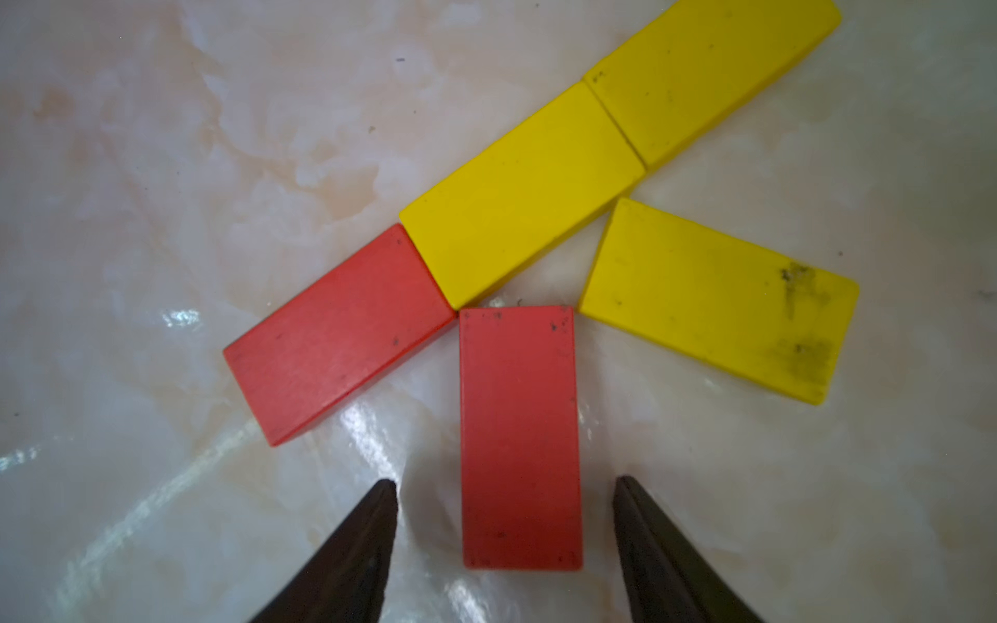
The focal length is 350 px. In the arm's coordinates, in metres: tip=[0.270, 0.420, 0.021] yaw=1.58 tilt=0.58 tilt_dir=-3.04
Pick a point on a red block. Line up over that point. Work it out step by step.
Red block: pixel (521, 485)
Where the gripper would land: (501, 501)
Error right in the image ≈ 0.005 m
Error up in the image ≈ 0.007 m
Image right, in the arm's axes = (cos(yaw), sin(yaw)) = (cos(1.58), sin(1.58)) = (-0.009, 1.000)
Image up, in the arm's axes = (-sin(yaw), cos(yaw)) = (-1.000, -0.009)
Move = error right × image right + error up × image up = 0.005 × (-0.009, 1.000) + 0.007 × (-1.000, -0.009) = (-0.007, 0.005) m
Target = tip + move = (0.270, 0.420) + (-0.007, 0.005) = (0.263, 0.425) m
Length of the move = √((-0.007)² + 0.005²) = 0.009 m
Lined up before the move (within 0.02 m)? 0.009 < 0.02, so yes
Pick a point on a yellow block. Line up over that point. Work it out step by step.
Yellow block: pixel (687, 286)
Where the gripper would land: (501, 501)
Error right in the image ≈ 0.049 m
Error up in the image ≈ 0.054 m
Image right, in the arm's axes = (cos(yaw), sin(yaw)) = (cos(1.58), sin(1.58)) = (-0.009, 1.000)
Image up, in the arm's axes = (-sin(yaw), cos(yaw)) = (-1.000, -0.009)
Move = error right × image right + error up × image up = 0.049 × (-0.009, 1.000) + 0.054 × (-1.000, -0.009) = (-0.054, 0.049) m
Target = tip + move = (0.270, 0.420) + (-0.054, 0.049) = (0.216, 0.469) m
Length of the move = √((-0.054)² + 0.049²) = 0.073 m
Lined up before the move (within 0.02 m)? 0.073 ≥ 0.02, so no
